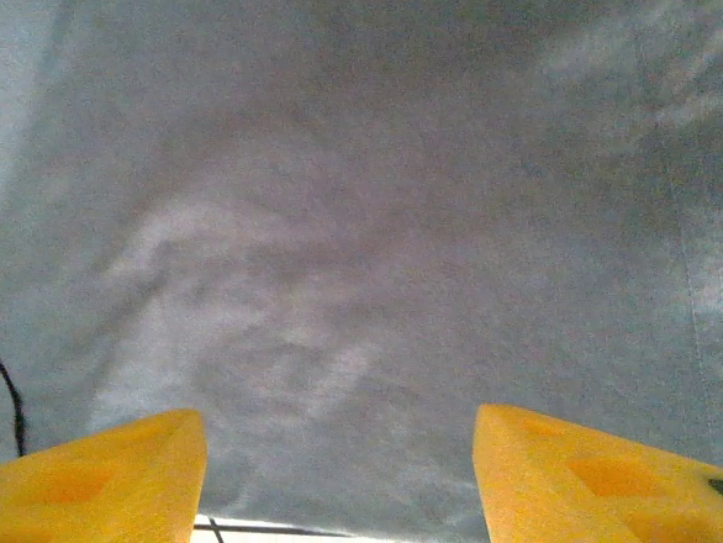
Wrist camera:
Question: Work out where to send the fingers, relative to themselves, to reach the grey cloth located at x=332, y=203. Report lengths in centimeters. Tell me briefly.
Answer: The fingertips need to go 0.1 cm to the left, 1.4 cm up and 8.5 cm forward.

